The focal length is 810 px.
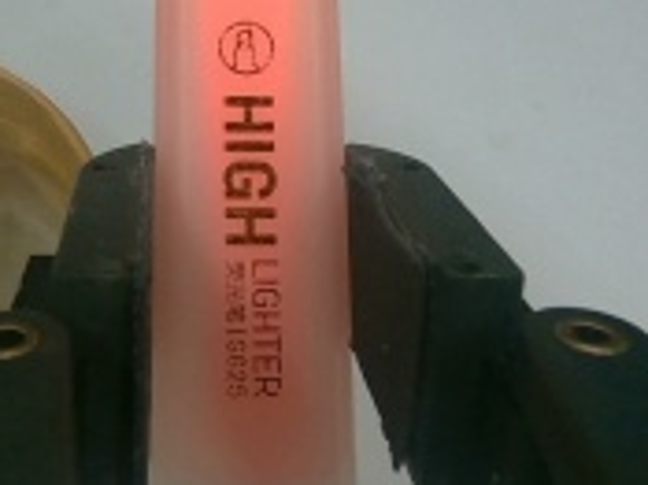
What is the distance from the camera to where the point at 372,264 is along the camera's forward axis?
0.083 meters

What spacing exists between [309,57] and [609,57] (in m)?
0.220

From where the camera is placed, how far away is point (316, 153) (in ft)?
0.274

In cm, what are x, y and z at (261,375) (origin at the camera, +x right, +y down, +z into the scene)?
(-0.7, 1.3, 8.4)

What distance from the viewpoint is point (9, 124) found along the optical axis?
157mm

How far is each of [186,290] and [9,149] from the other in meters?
0.106

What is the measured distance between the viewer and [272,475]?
0.087 m

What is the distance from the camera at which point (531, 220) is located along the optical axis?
24.3 cm

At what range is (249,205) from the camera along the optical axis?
0.081m

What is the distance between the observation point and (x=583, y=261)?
23.9 cm

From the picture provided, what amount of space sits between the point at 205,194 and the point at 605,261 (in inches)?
7.20

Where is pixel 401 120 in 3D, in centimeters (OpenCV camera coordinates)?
(2.3, -3.8, 25.4)

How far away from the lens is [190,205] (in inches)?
3.14

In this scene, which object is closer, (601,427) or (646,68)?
(601,427)

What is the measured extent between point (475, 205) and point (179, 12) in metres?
0.173

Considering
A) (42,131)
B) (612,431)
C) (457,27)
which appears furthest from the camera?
(457,27)

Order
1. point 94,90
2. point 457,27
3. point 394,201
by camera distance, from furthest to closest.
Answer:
point 457,27 > point 94,90 > point 394,201

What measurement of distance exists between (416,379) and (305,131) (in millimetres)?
26

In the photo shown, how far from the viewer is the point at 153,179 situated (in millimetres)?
82

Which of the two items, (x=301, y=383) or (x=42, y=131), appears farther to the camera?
(x=42, y=131)

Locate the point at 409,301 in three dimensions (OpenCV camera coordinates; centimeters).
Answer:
(0.7, 0.5, 7.8)

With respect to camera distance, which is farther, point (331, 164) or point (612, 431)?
point (331, 164)

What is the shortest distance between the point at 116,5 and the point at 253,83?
0.201 m
